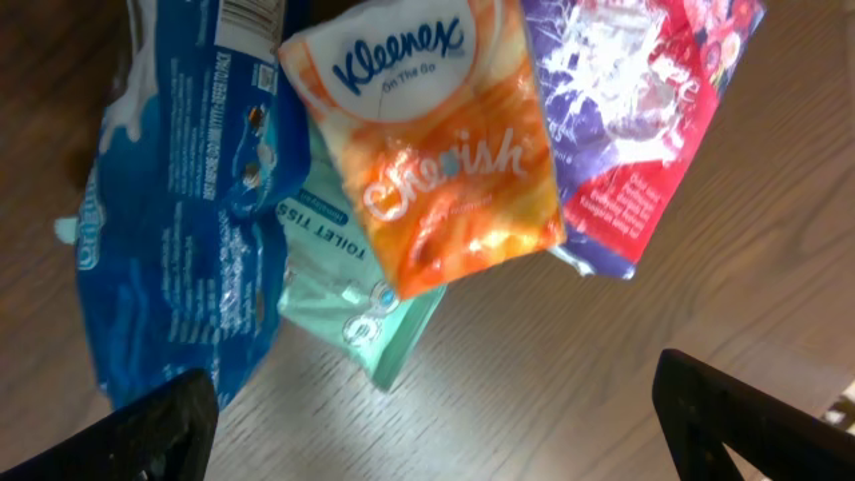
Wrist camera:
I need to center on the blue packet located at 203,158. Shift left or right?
left

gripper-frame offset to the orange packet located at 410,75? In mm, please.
3 to the left, 63 up and 44 forward

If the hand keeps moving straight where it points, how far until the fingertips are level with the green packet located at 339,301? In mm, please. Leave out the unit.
66

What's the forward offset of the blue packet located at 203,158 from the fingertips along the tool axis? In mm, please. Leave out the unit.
42

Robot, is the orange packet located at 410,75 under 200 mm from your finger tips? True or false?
True.

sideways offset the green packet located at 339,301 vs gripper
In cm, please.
3.2 to the left

